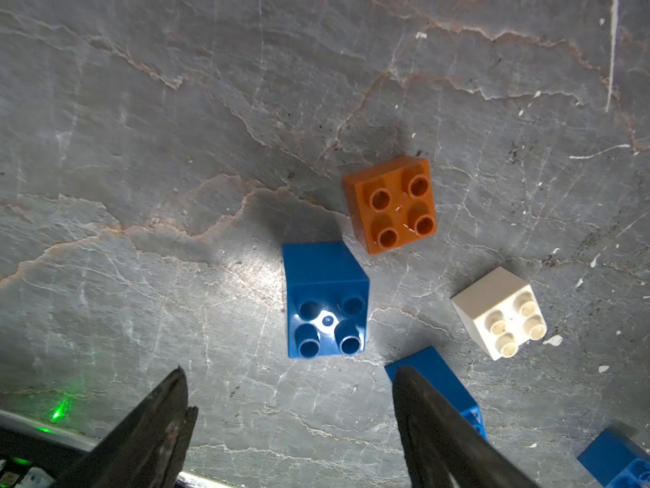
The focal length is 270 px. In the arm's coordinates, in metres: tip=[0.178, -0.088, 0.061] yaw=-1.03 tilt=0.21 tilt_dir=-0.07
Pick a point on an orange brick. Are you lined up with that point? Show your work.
Orange brick: at (389, 204)
Spot straight below the gripper: (281, 305)
Gap right in the image ~ 0.041 m
Gap up in the image ~ 0.055 m
Image right, in the arm's axes = (cos(yaw), sin(yaw)) = (cos(-1.03), sin(-1.03)) = (0.515, -0.857)
Image up, in the arm's axes = (-sin(yaw), cos(yaw)) = (0.857, 0.515)
Move = gap right * image right + gap up * image up = 0.041 * (0.515, -0.857) + 0.055 * (0.857, 0.515) = (0.068, -0.007) m
New position = tip + move = (0.178, -0.088) + (0.068, -0.007) = (0.246, -0.095) m
Distance to move = sqrt(0.068**2 + (-0.007)**2) = 0.068 m
Lined up (within 0.02 m)? 0.068 >= 0.02, so no
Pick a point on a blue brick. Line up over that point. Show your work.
Blue brick: at (326, 299)
Spot straight below the gripper: (281, 305)
Gap right in the image ~ 0.014 m
Gap up in the image ~ 0.025 m
Image right, in the arm's axes = (cos(yaw), sin(yaw)) = (cos(-1.03), sin(-1.03)) = (0.515, -0.857)
Image up, in the arm's axes = (-sin(yaw), cos(yaw)) = (0.857, 0.515)
Move = gap right * image right + gap up * image up = 0.014 * (0.515, -0.857) + 0.025 * (0.857, 0.515) = (0.029, 0.001) m
New position = tip + move = (0.178, -0.088) + (0.029, 0.001) = (0.207, -0.087) m
Distance to move = sqrt(0.029**2 + 0.001**2) = 0.029 m
Lined up before the move (within 0.02 m)? 0.029 >= 0.02, so no
